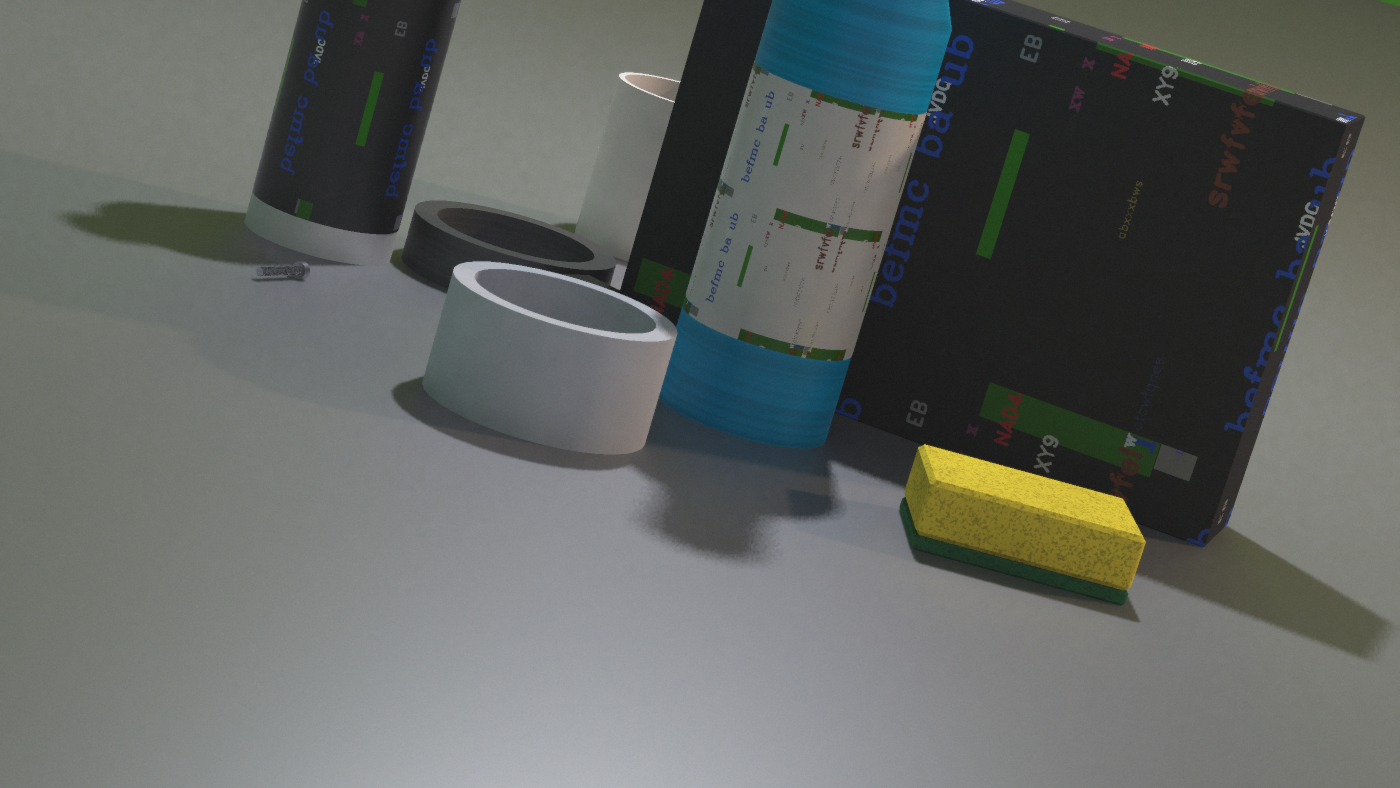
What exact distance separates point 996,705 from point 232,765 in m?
0.341

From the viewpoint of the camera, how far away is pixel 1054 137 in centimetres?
148.5

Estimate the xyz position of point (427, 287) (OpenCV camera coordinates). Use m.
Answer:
(-0.123, -0.048, 1.543)

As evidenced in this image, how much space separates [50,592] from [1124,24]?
2751 millimetres

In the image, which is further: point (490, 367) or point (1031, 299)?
point (1031, 299)

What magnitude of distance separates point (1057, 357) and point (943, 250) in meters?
0.069

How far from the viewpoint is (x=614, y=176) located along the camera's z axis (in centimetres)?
172.3

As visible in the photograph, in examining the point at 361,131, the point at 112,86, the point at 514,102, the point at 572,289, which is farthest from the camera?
the point at 514,102

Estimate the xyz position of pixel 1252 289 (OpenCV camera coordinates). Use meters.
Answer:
(0.237, -0.045, 1.466)

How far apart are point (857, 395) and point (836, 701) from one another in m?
0.408

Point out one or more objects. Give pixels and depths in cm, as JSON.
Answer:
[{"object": "sponge", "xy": [1021, 525], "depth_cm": 134.6}]

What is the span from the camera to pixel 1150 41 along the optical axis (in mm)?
3559

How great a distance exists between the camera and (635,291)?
1557 mm

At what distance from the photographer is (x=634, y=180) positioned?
1.717 meters

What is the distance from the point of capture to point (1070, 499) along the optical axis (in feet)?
4.513

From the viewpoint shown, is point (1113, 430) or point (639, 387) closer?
point (639, 387)

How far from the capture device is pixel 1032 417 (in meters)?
1.505

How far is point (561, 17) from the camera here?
249.2 cm
